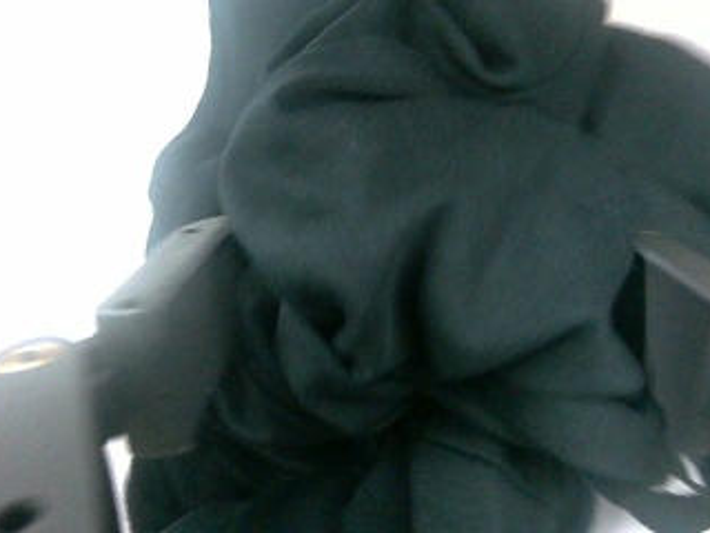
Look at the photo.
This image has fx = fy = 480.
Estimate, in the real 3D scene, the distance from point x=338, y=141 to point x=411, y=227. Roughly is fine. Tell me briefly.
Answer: Estimated: 2 centimetres.
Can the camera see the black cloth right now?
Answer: Yes
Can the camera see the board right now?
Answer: No
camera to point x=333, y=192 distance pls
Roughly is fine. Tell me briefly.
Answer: Roughly 9 centimetres.
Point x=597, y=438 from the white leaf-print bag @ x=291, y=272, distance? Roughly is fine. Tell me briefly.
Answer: I can't answer that: there isn't a white leaf-print bag in the photo.
